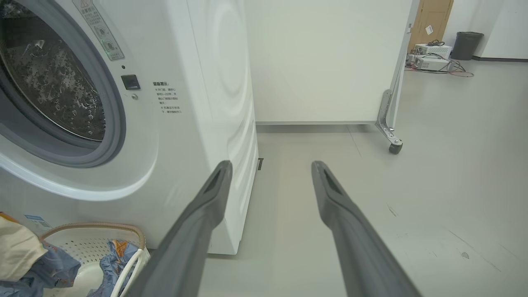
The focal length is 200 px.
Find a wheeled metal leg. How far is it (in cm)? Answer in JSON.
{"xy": [397, 144], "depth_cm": 84.1}
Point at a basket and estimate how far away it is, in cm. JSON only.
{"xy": [81, 238], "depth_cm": 48.4}
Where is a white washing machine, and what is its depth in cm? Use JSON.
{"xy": [127, 114], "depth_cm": 32.3}
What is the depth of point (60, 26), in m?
0.250
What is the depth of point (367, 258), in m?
0.062
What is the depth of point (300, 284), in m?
0.481
